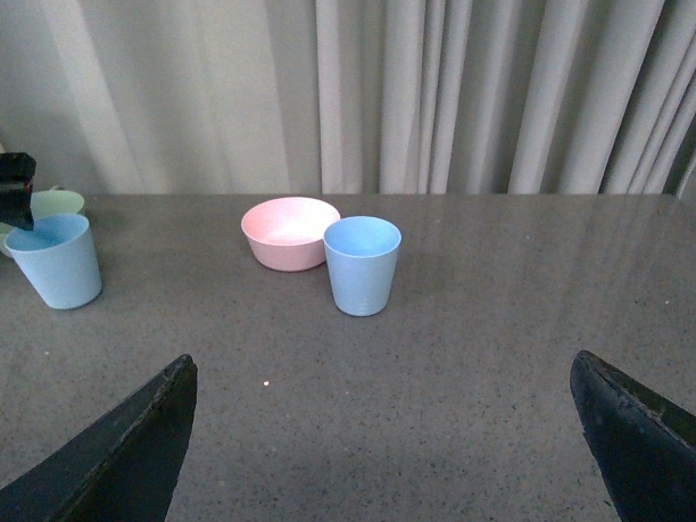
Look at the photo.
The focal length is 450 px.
What's the z-distance of the spot at (102, 299) from the camera?
around 492 mm

I'm wondering how far the spot at (488, 8) is from the spot at (184, 378).
around 636 mm

How much distance separates the camera from the spot at (184, 378)?
around 91 mm

Range to the spot at (488, 8)?
around 579 mm

What's the z-distance of the spot at (689, 512) from the camera?
around 70 mm

Can you tell if the spot at (679, 63) is more than 810 mm away from the camera? (yes/no)
no

Find the distance between the spot at (112, 13) and the camera.
around 577 mm

